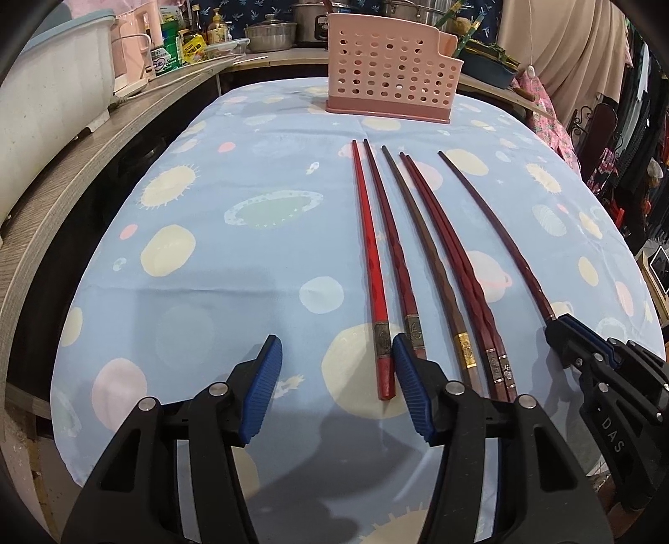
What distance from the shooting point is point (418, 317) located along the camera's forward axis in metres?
0.13

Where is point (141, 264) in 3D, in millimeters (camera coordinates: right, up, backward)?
(-143, 5, -150)

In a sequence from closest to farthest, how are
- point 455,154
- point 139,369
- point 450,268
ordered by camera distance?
1. point 139,369
2. point 450,268
3. point 455,154

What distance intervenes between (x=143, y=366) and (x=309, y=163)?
0.21m

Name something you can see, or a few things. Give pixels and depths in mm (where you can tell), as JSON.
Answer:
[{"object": "separate dark red chopstick", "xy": [497, 225], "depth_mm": 183}, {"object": "white tub", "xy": [42, 84]}, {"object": "blue patterned tablecloth", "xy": [234, 293], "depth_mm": 142}, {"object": "wooden counter", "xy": [84, 168]}, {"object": "bright red chopstick", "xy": [370, 260], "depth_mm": 155}, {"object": "pink perforated utensil holder", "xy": [389, 75], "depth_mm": 258}]

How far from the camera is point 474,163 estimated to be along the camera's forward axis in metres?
0.24

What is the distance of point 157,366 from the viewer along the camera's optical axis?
4.39 inches

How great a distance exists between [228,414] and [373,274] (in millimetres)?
108

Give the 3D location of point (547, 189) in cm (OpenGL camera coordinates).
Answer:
(26.9, 10.3, -23.2)

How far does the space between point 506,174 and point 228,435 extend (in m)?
0.34

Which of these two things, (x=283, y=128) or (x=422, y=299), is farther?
(x=283, y=128)

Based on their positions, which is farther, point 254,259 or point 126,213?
point 126,213

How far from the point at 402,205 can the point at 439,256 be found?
52mm

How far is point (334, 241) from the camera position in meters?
0.17

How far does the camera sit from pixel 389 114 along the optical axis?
11.81 inches

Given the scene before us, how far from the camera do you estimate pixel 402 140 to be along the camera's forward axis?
0.837ft

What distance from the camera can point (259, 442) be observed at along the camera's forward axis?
0.10 metres

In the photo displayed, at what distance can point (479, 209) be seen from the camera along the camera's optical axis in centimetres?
19.4
